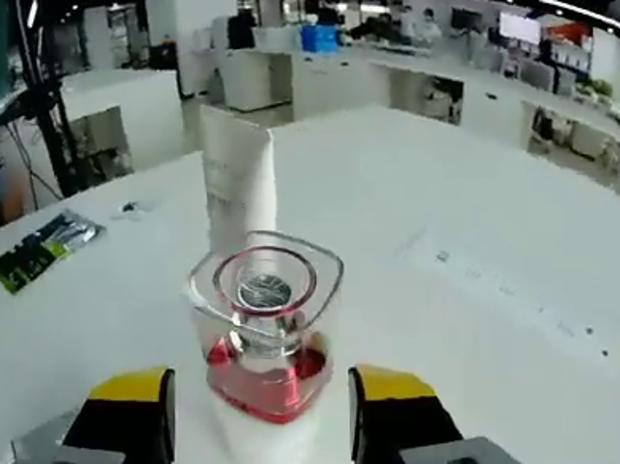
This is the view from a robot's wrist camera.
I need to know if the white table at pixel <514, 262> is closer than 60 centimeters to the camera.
yes
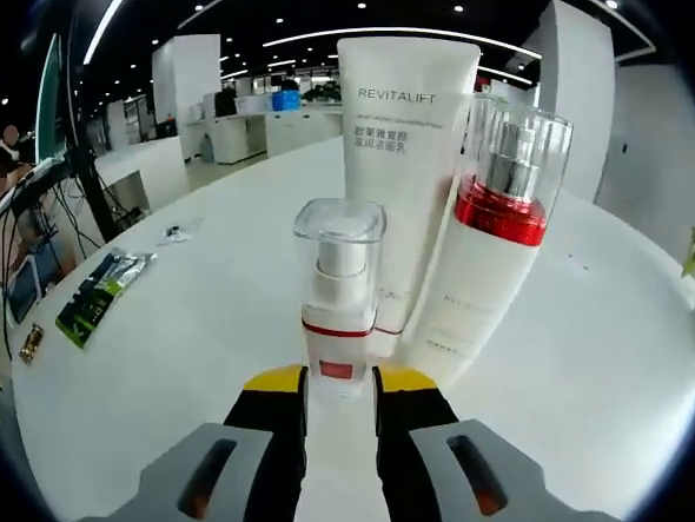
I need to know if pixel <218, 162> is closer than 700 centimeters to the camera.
yes
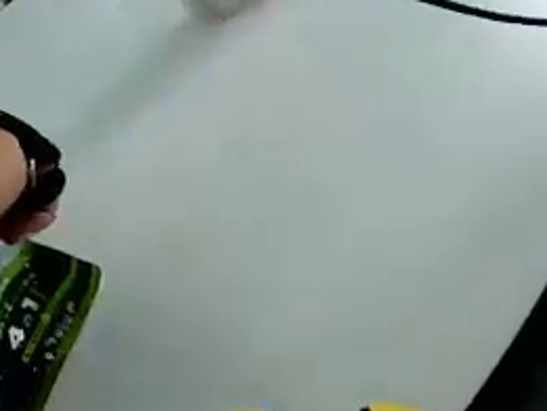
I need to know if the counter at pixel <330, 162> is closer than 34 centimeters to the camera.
yes
